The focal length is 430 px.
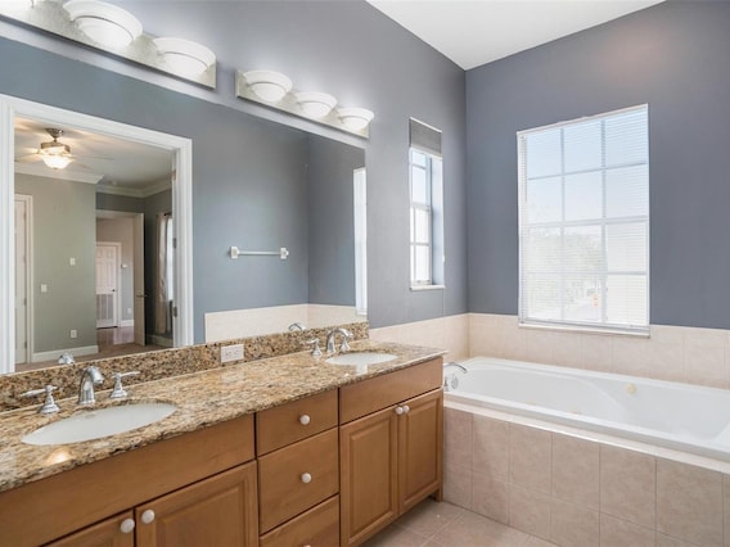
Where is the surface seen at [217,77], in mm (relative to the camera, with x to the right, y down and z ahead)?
(-695, -927, 2025)

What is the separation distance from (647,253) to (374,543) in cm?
258

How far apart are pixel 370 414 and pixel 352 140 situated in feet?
5.52

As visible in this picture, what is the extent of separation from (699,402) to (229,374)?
279 cm

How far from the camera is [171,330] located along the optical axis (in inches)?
71.4

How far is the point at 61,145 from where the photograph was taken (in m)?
1.53

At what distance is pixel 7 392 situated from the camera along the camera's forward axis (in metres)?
1.38

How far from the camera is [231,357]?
198 centimetres

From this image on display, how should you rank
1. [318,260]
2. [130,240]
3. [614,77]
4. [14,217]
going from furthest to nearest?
[614,77] > [318,260] > [130,240] > [14,217]

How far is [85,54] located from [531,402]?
337cm

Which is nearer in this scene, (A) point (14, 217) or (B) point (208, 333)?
(A) point (14, 217)

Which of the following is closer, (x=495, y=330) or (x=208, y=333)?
(x=208, y=333)

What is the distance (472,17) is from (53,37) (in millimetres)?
2559

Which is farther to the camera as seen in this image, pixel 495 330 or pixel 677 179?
pixel 495 330

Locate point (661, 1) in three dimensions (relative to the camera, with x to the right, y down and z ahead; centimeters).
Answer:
(199, -183, 283)

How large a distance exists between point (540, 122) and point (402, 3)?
143cm

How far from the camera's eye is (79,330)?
5.15 ft

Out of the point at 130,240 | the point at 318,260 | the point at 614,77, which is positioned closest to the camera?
the point at 130,240

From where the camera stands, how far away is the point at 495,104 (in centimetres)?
366

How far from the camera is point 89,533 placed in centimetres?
108

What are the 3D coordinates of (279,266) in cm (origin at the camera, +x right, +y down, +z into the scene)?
(-45, -4, 224)

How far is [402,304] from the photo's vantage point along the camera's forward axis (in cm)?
309

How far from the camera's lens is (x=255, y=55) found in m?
2.18
